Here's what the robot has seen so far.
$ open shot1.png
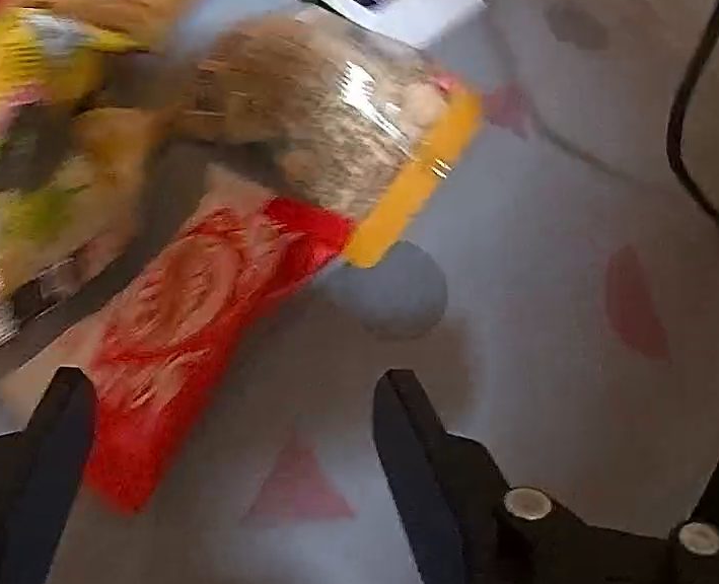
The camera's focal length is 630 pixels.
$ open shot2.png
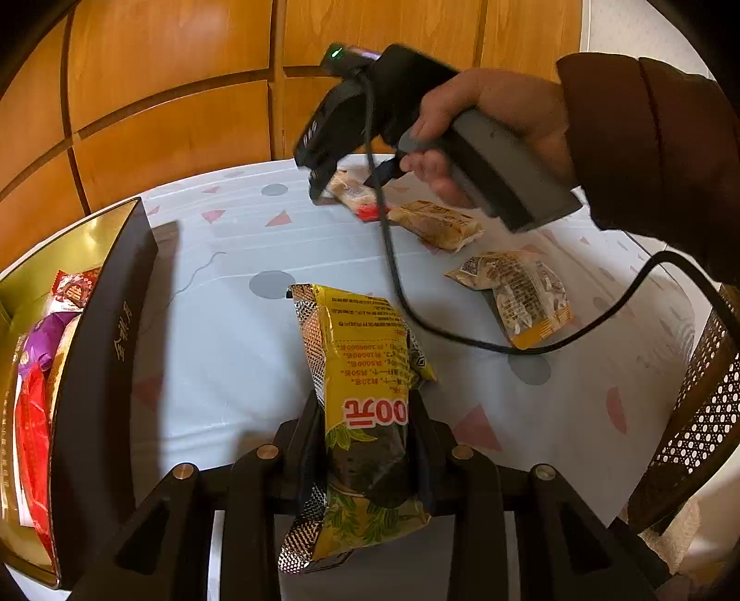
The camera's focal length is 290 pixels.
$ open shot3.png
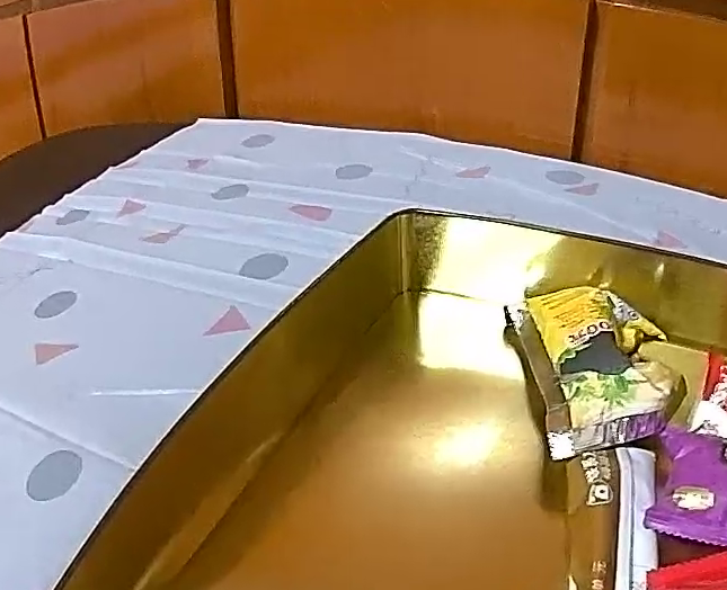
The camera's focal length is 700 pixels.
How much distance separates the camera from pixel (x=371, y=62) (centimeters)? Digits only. 64.5
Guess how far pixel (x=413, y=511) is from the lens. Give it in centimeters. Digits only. 25.8
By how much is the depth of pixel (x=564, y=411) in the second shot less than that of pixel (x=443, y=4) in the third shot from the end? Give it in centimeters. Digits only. 7.4
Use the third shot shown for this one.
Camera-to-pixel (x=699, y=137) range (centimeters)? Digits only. 51.7
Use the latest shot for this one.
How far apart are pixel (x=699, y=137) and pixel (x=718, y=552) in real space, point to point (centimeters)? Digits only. 40.8
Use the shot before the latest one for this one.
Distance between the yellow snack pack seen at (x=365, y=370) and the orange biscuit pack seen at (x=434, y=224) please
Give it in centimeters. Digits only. 17.3
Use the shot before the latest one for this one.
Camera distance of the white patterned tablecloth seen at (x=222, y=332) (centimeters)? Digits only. 15.0
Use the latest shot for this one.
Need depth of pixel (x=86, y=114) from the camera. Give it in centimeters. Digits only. 87.4
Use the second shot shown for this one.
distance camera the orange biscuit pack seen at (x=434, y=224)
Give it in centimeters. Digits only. 22.4
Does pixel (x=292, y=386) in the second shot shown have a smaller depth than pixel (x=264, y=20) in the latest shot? Yes.
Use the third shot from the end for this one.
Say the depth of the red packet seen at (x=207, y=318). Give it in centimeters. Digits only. 14.1
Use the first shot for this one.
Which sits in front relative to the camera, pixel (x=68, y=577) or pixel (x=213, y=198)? pixel (x=68, y=577)
